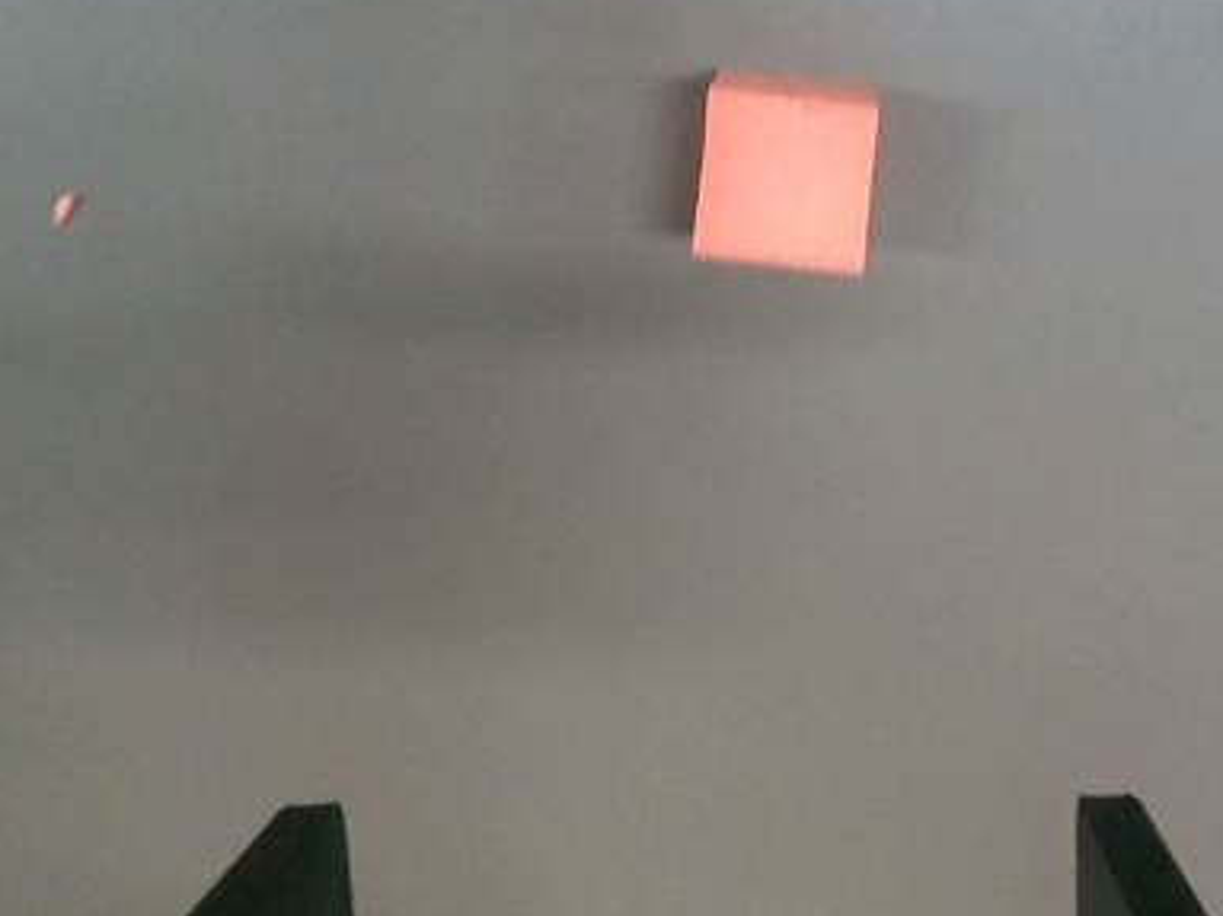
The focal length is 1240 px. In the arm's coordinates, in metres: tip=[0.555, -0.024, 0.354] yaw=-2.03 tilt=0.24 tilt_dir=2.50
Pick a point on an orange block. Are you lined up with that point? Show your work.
Orange block: pixel (783, 177)
Where the gripper would land: (793, 244)
Error right in the picture ≈ -0.003 m
Error up in the picture ≈ 0.024 m
Picture right, in the arm's axes = (cos(yaw), sin(yaw)) = (cos(-2.03), sin(-2.03)) = (-0.443, -0.896)
Picture up, in the arm's axes = (-sin(yaw), cos(yaw)) = (0.896, -0.443)
Move = error right × picture right + error up × picture up = -0.003 × (-0.443, -0.896) + 0.024 × (0.896, -0.443) = (0.023, -0.008) m
Target = tip + move = (0.555, -0.024) + (0.023, -0.008) = (0.578, -0.032) m
Length of the move = √(0.023² + (-0.008)²) = 0.024 m
Lined up (within 0.02 m)? 0.024 ≥ 0.02, so no
